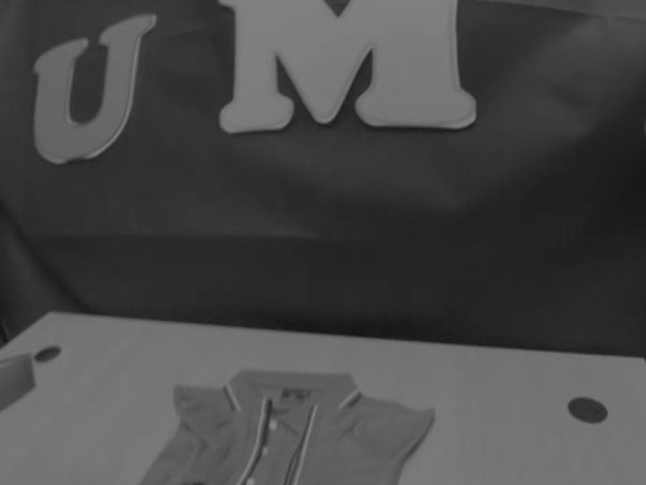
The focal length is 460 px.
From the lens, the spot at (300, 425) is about 47.1 centimetres away.
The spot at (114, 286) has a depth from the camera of 77.0 centimetres.
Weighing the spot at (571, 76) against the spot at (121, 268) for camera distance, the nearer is the spot at (571, 76).
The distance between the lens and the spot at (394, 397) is 53.0 centimetres.
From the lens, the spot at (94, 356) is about 65.8 centimetres away.
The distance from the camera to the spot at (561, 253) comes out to 55.4 centimetres.
